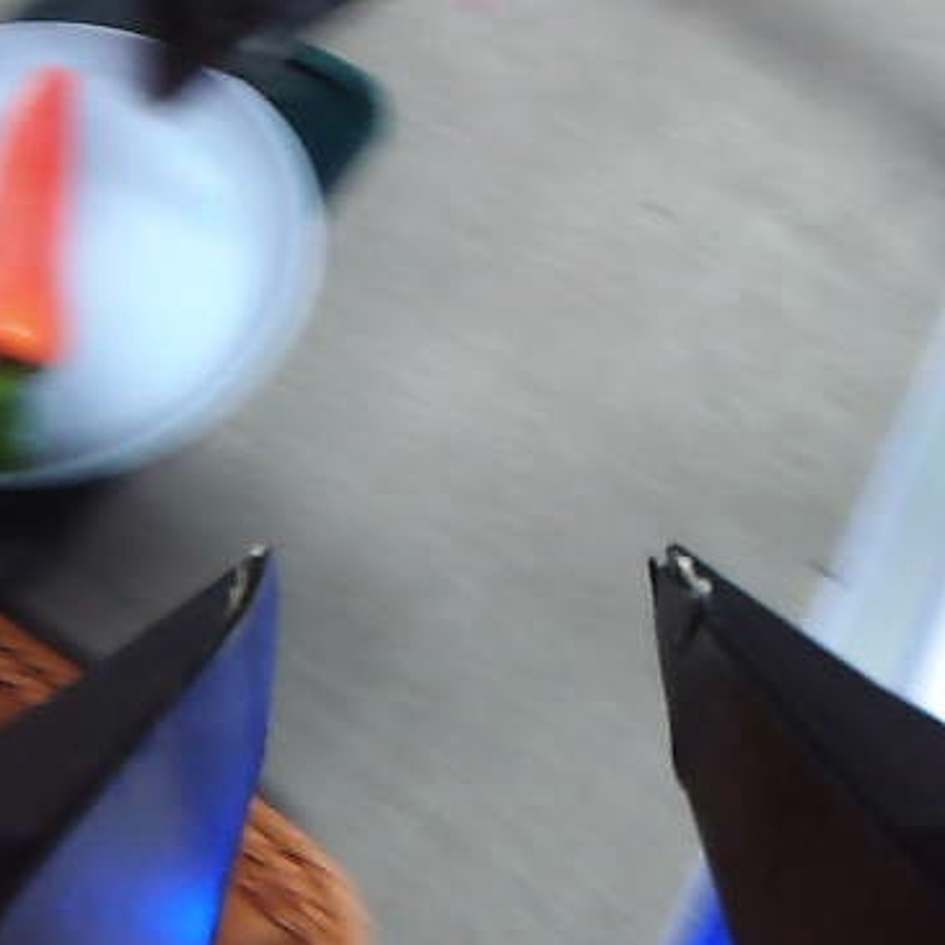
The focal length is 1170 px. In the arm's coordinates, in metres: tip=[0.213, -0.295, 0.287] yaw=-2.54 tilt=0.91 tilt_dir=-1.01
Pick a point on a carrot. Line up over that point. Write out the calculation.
Carrot: at (16, 221)
Where the gripper would land: (429, 902)
Error right in the picture: about -0.150 m
Error up in the picture: about 0.216 m
Picture right, in the arm's axes = (cos(yaw), sin(yaw)) = (cos(-2.54), sin(-2.54)) = (-0.824, -0.566)
Picture up, in the arm's axes = (-sin(yaw), cos(yaw)) = (0.566, -0.824)
Move = error right * picture right + error up * picture up = -0.150 * (-0.824, -0.566) + 0.216 * (0.566, -0.824) = (0.246, -0.093) m
Target = tip + move = (0.213, -0.295) + (0.246, -0.093) = (0.459, -0.388) m
Length of the move = sqrt(0.246^2 + (-0.093)^2) = 0.263 m
Lined up already (within 0.02 m)? 0.263 >= 0.02, so no
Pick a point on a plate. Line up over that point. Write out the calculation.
Plate: at (195, 324)
Where the gripper would land: (429, 902)
Error right in the picture: about -0.092 m
Error up in the picture: about 0.200 m
Picture right, in the arm's axes = (cos(yaw), sin(yaw)) = (cos(-2.54), sin(-2.54)) = (-0.824, -0.566)
Picture up, in the arm's axes = (-sin(yaw), cos(yaw)) = (0.566, -0.824)
Move = error right * picture right + error up * picture up = -0.092 * (-0.824, -0.566) + 0.200 * (0.566, -0.824) = (0.189, -0.113) m
Target = tip + move = (0.213, -0.295) + (0.189, -0.113) = (0.402, -0.408) m
Length of the move = sqrt(0.189^2 + (-0.113)^2) = 0.220 m
Lined up already (within 0.02 m)? 0.220 >= 0.02, so no
